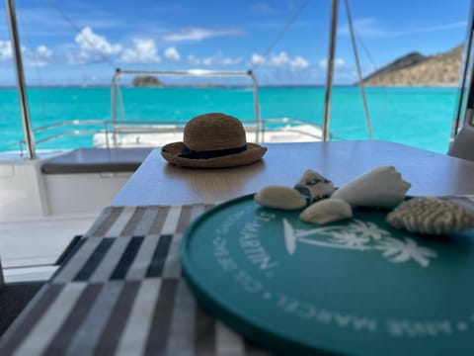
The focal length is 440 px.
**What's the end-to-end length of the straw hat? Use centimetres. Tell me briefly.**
30 centimeters end to end.

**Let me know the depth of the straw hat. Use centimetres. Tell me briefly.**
Looks like 128 centimeters.

